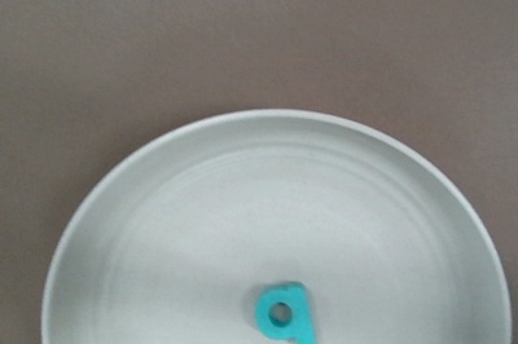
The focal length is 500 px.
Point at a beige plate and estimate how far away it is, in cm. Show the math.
Position in the image: (172, 234)
Edge pixels: (42, 314), (510, 314)
Apparent size = 510 - 42 = 468 px
Real size ~ 19.6 cm
Distance = focal length * real size / apparent size = 500 * 19.6 / 468 = 20.9 cm
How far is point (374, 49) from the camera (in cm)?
21.2
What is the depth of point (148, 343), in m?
0.232
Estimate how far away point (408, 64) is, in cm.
21.3
